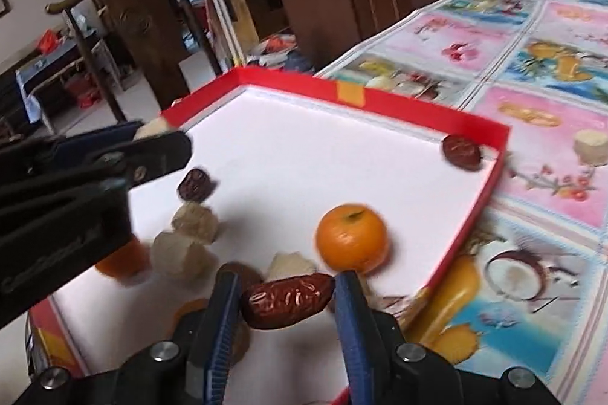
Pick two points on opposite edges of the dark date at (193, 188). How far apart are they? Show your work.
Real span ~ 2.5 cm
Endpoints: (182, 200), (208, 174)
Apparent span = sqrt((208 - 182)**2 + (200 - 174)**2) = 37 px
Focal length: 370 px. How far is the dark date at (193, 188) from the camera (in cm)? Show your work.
Distance from the camera = focal length * real span / apparent span = 370 * 2.5 / 37 = 25.0 cm
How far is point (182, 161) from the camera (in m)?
0.162
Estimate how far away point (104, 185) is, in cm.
9.8
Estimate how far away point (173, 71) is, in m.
1.090
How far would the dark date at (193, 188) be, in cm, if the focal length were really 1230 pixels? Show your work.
Distance from the camera = focal length * real span / apparent span = 1230 * 2.5 / 37 = 83.1 cm
